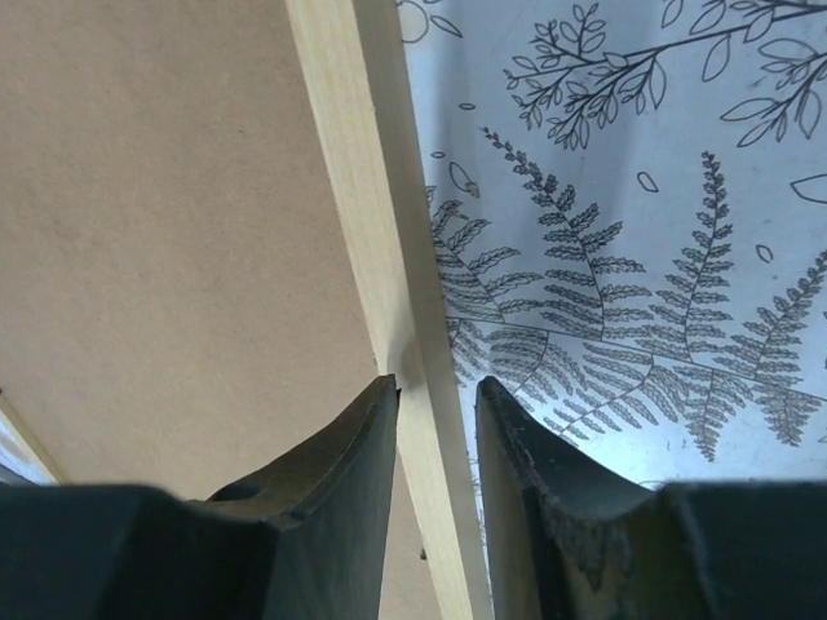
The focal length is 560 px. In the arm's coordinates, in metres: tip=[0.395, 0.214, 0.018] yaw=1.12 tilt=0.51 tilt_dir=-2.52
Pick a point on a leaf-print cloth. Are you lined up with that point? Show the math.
Leaf-print cloth: pixel (704, 158)
Going straight down, the gripper lands at: (437, 381)
Gap right in the image ~ 0.049 m
Gap up in the image ~ 0.066 m
Image right, in the arm's axes = (cos(yaw), sin(yaw)) = (cos(1.12), sin(1.12)) = (0.436, 0.900)
Image up, in the arm's axes = (-sin(yaw), cos(yaw)) = (-0.900, 0.436)
Move = gap right * image right + gap up * image up = 0.049 * (0.436, 0.900) + 0.066 * (-0.900, 0.436) = (-0.038, 0.073) m
New position = tip + move = (0.395, 0.214) + (-0.038, 0.073) = (0.357, 0.287) m
Length of the move = sqrt((-0.038)**2 + 0.073**2) = 0.082 m
Lined up (within 0.02 m)? 0.082 >= 0.02, so no
